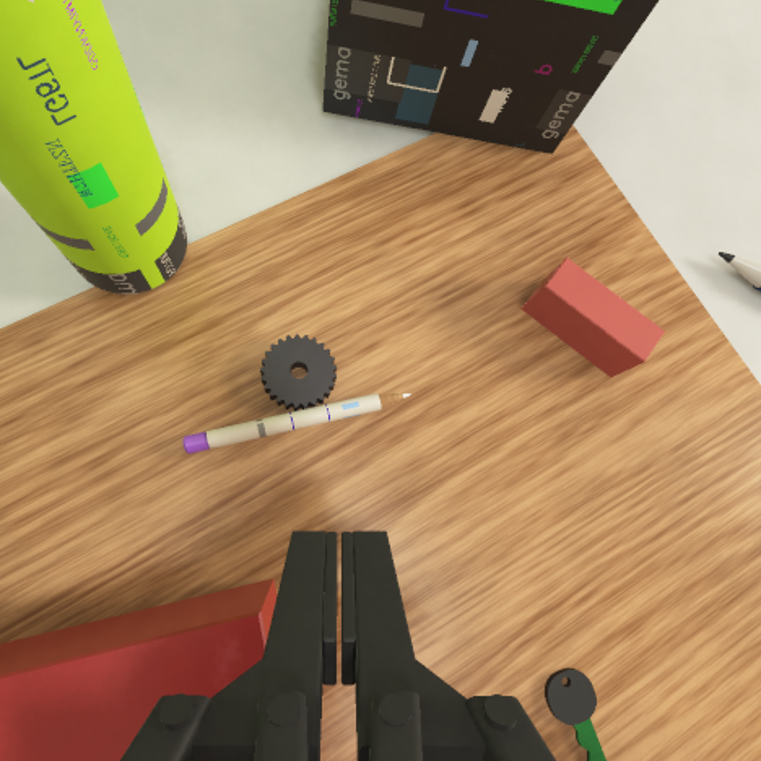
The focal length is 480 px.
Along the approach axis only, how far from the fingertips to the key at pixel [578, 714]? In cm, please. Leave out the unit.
3.9
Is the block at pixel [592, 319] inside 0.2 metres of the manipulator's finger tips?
yes
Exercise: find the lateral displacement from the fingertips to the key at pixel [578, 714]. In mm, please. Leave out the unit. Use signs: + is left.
-101
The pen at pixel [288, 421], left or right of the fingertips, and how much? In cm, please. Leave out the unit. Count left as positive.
+2.3
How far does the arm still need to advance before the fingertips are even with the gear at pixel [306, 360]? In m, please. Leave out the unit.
0.121
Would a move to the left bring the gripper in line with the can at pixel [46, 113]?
yes
